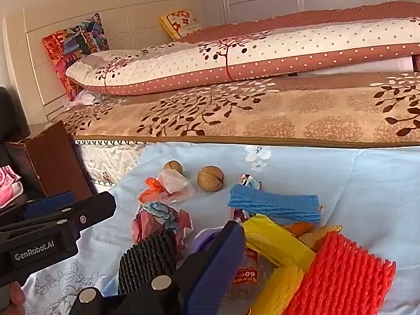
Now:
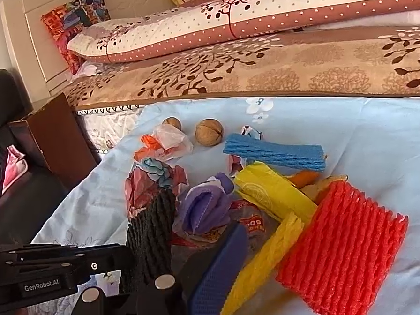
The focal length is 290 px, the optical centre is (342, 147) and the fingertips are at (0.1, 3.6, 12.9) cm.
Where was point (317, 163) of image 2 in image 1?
[313, 216]
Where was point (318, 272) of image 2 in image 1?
[316, 312]
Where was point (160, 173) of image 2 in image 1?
[166, 216]
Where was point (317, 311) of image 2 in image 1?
out of view
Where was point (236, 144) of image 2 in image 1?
[240, 199]
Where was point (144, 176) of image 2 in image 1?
[151, 219]
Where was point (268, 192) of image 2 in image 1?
[270, 241]
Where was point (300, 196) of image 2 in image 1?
[298, 244]
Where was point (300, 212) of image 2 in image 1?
[300, 259]
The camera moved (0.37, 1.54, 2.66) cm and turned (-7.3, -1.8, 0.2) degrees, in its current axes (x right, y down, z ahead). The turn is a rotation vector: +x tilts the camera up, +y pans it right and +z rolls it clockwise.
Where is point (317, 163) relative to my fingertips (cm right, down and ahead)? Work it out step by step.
Same point in image 1: (313, 216)
Lens distortion: too large to triangulate
Estimated depth: about 24.0 cm
Right of the camera = (x - centre x) * depth / focal length = (317 - 342) * 24.0 / 290 = -2.1 cm
Down from the camera = (y - centre y) * depth / focal length = (163 - 147) * 24.0 / 290 = 1.3 cm
From the fingertips = (right, down, depth) - fingertips = (-2.1, 1.3, 24.0) - (0.1, 3.6, 12.9) = (-2.2, -2.3, 11.1) cm
Between the fingers? no
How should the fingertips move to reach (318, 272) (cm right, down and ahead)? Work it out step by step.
Same point in image 1: (316, 312)
Lens distortion: too large to triangulate
Estimated depth: about 16.0 cm
Right of the camera: about -1.4 cm
Down from the camera: about 7.4 cm
From the fingertips = (right, down, depth) - fingertips = (-1.4, 7.4, 16.0) - (0.1, 3.6, 12.9) = (-1.5, 3.8, 3.1) cm
Between the fingers? no
